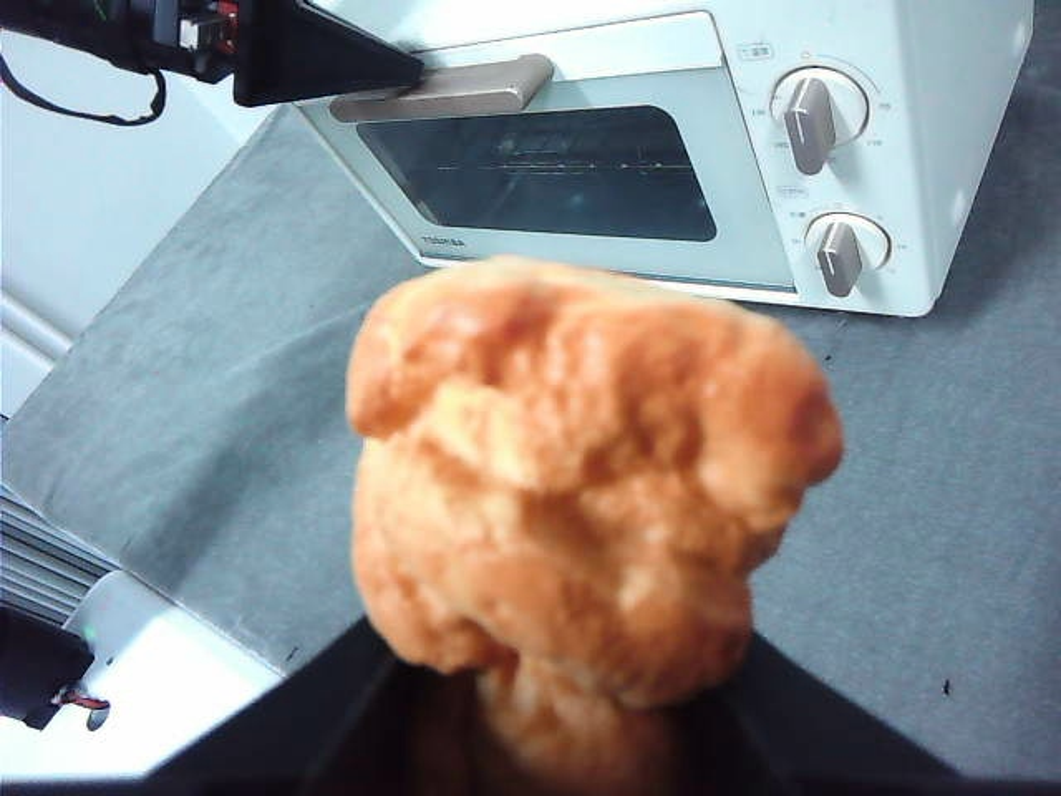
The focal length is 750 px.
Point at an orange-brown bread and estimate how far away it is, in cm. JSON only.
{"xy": [582, 481], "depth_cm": 7.1}
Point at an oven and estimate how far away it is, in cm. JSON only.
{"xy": [663, 150], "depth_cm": 35.1}
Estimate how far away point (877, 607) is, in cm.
32.5
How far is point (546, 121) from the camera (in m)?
0.378
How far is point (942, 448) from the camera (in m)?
0.350
